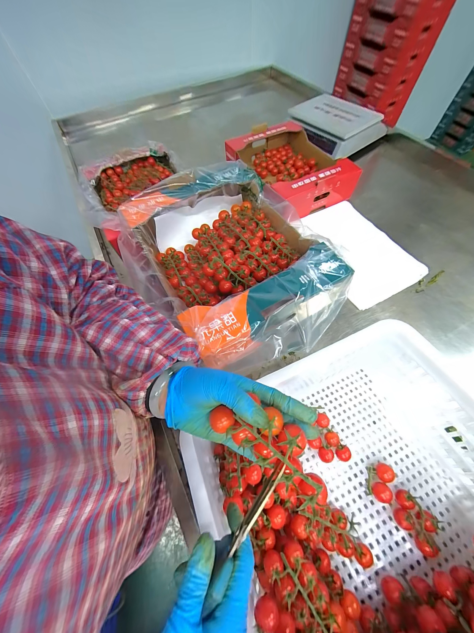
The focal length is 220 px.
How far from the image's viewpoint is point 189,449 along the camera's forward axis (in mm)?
297

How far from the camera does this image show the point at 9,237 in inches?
8.20

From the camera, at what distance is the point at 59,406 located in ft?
0.49

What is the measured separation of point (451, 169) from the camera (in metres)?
0.82

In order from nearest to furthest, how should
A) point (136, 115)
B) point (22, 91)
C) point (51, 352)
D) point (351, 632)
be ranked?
point (51, 352) < point (351, 632) < point (22, 91) < point (136, 115)

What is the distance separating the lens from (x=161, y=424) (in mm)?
417

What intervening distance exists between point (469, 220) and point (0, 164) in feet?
5.80

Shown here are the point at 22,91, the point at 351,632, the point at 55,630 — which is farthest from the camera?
the point at 22,91

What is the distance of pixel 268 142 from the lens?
0.86 m

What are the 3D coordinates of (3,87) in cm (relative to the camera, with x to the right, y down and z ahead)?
(-81.4, -79.7, 76.4)

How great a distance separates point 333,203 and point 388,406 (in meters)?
0.64

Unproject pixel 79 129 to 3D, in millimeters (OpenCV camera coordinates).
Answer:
(-854, -1018, 1194)

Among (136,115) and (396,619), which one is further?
(136,115)

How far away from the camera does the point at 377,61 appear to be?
1.20m

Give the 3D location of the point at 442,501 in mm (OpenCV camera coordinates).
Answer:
(332, 299, 354)

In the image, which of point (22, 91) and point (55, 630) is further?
point (22, 91)

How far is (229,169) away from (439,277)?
24.40 inches

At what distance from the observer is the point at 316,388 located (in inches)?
18.53

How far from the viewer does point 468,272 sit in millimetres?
601

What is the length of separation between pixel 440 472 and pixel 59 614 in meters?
0.52

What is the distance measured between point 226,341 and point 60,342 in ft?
0.62

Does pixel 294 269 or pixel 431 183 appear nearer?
pixel 294 269

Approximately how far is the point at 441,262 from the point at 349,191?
348mm
